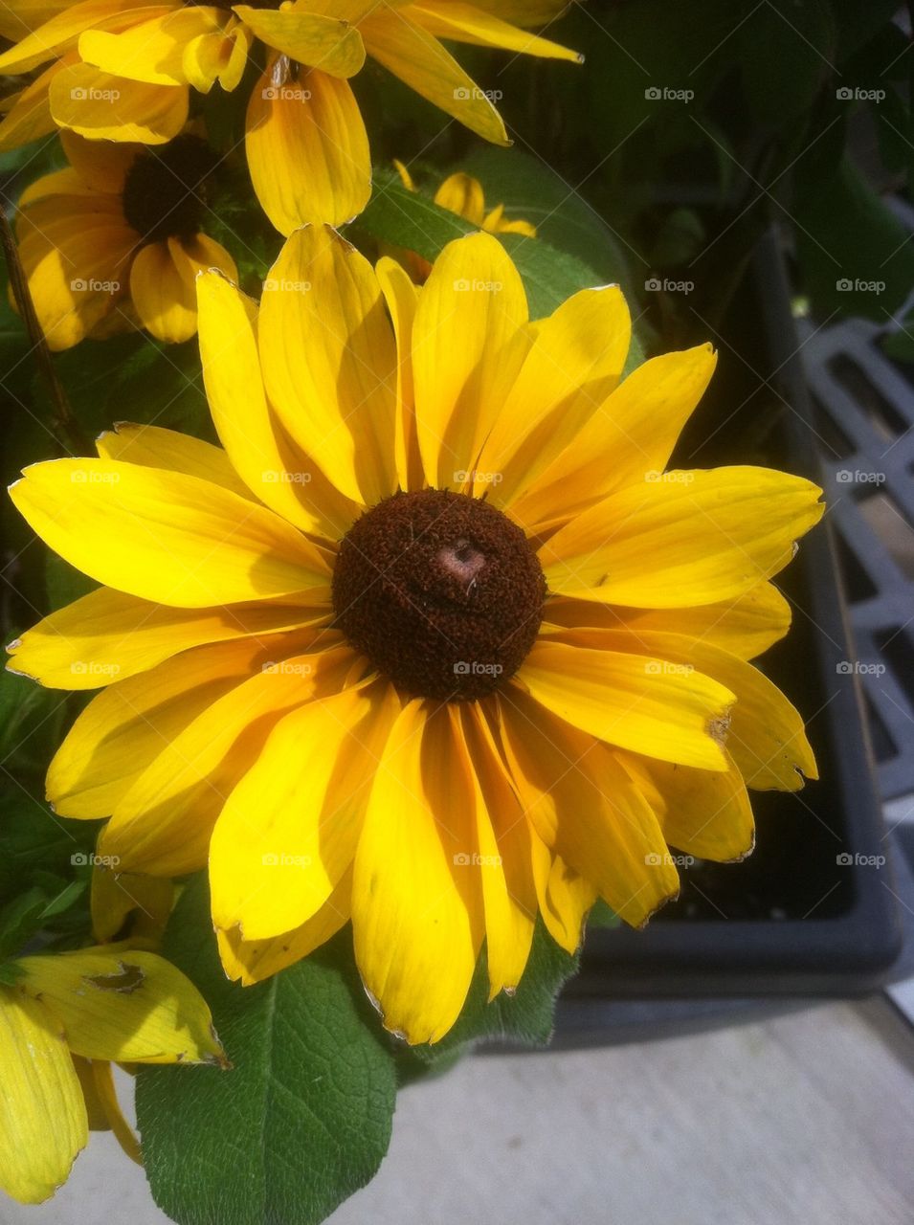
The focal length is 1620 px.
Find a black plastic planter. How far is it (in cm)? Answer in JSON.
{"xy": [801, 835], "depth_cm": 35.9}
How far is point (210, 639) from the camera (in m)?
0.217
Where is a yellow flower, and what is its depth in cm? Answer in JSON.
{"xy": [415, 625], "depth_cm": 22.3}
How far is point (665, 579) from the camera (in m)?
0.225
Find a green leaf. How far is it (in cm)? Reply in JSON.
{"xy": [447, 227], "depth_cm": 24.1}
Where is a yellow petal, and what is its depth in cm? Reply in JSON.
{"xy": [418, 879], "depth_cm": 21.3}
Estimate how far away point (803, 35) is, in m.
0.267
